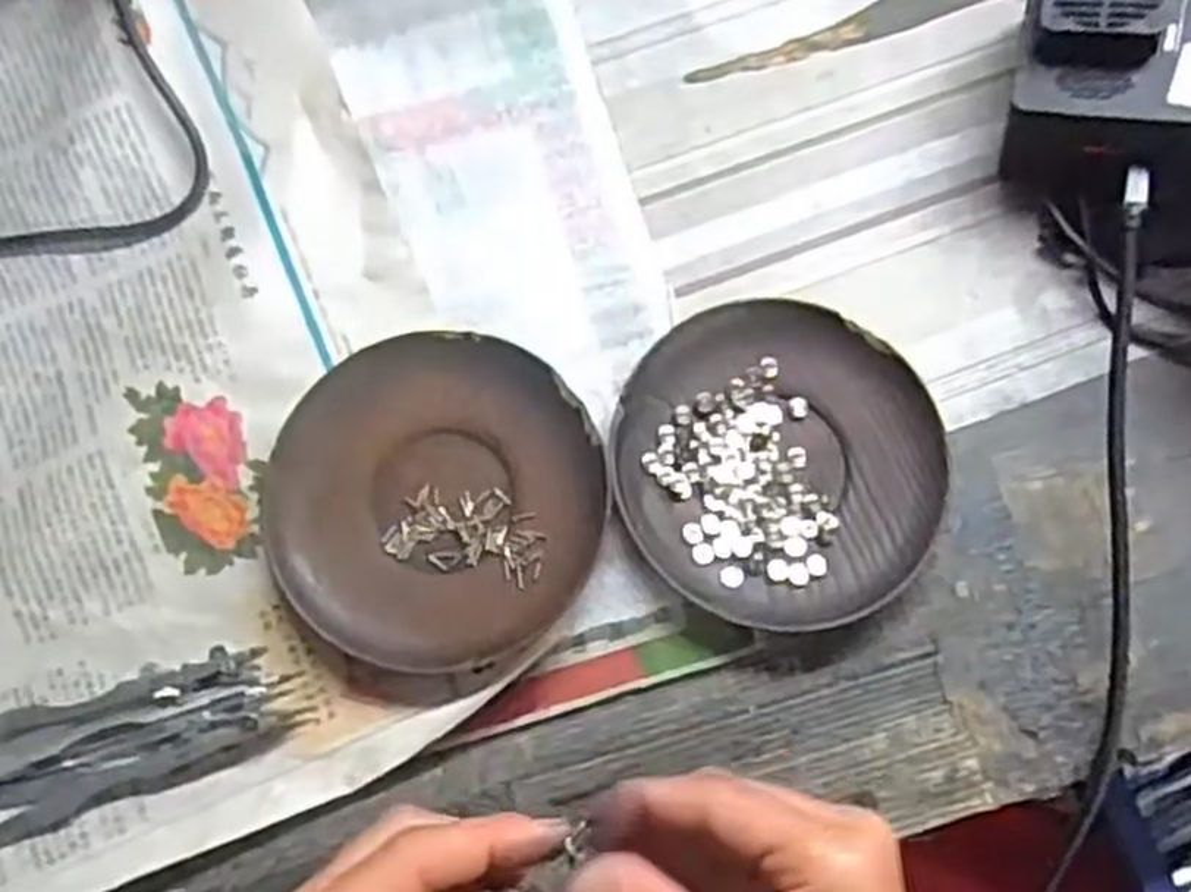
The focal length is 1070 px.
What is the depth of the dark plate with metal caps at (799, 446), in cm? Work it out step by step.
Edges: (611, 465), (949, 465)
Physical size ≈ 12.1 cm
Size in the image = 949 - 611 = 338 px
Distance = focal length × physical size / size in the image = 1070 × 12.1 / 338 = 38.3 cm
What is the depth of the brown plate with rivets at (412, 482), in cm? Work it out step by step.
Edges: (259, 502), (608, 502)
Physical size ≈ 12.3 cm
Size in the image = 608 - 259 = 349 px
Distance = focal length × physical size / size in the image = 1070 × 12.3 / 349 = 37.7 cm
